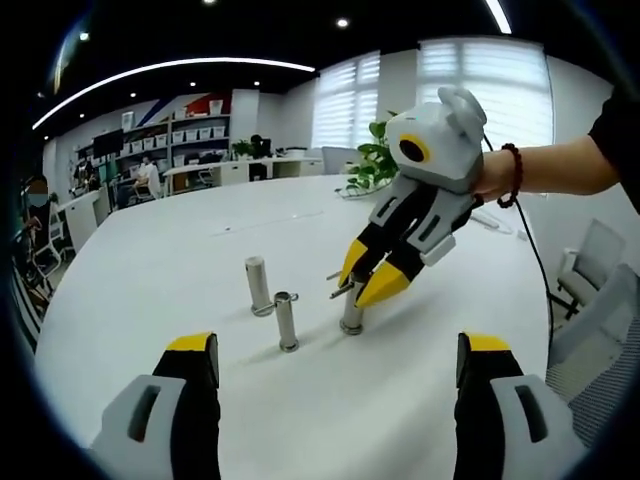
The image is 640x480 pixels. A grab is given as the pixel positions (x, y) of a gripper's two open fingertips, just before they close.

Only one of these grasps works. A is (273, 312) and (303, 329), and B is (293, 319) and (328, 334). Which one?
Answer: A

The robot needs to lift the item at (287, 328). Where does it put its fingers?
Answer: [[264, 324], [306, 321]]

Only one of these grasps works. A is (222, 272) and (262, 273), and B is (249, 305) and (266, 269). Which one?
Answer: B

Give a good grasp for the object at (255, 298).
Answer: [[239, 289], [277, 284]]

